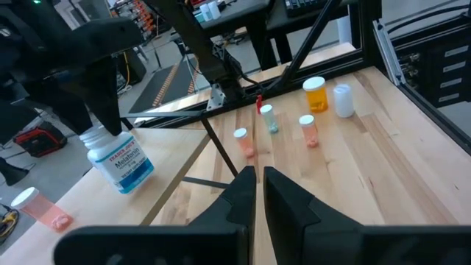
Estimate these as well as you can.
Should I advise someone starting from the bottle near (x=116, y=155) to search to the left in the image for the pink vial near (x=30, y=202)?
Yes
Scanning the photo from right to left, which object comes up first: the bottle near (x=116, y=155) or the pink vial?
The bottle
